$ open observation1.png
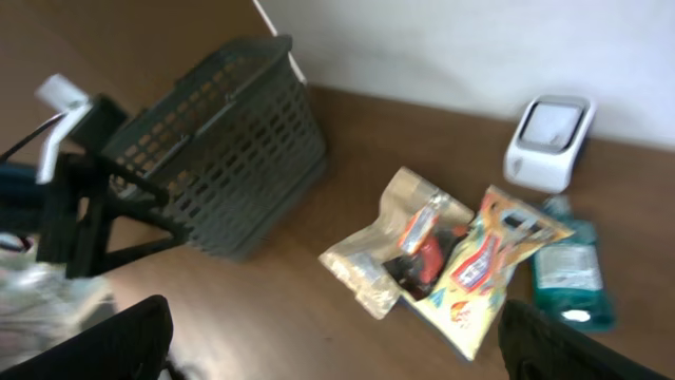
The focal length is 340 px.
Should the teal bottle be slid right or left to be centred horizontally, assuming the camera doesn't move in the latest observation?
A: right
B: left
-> B
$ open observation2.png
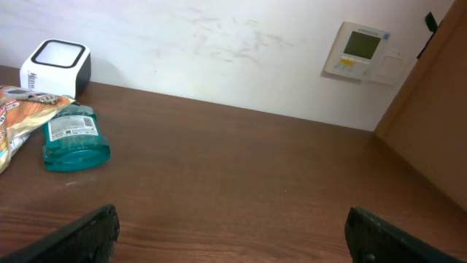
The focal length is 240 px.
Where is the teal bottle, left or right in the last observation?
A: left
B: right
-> A
